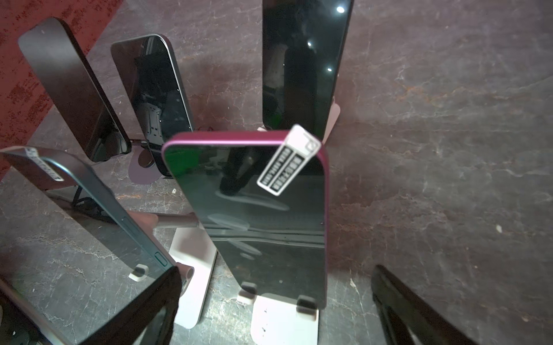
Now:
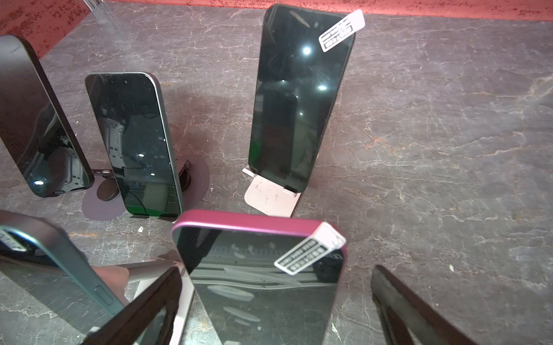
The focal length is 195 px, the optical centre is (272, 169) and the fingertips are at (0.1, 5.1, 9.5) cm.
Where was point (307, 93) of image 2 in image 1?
[315, 28]
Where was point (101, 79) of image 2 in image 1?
[122, 46]
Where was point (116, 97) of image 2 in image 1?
[139, 67]
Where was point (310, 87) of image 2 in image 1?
[318, 20]
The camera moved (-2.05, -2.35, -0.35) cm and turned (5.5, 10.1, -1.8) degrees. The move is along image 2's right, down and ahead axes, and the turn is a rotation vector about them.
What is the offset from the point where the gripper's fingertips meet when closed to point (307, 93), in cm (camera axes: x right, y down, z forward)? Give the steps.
Same point in image 1: (315, 28)
Lens distortion: small, but non-square pixels can throw off triangulation
Depth by eye ≈ 16.0 cm
Right of the camera ≈ 2.8 cm
Down from the camera ≈ -5.8 cm
Offset = (right, down, depth) - fingertips = (2.8, -5.8, 16.0) - (0.1, 5.1, 9.5) = (2.7, -10.9, 6.5) cm
If I closed now, would that point be between the fingertips? no
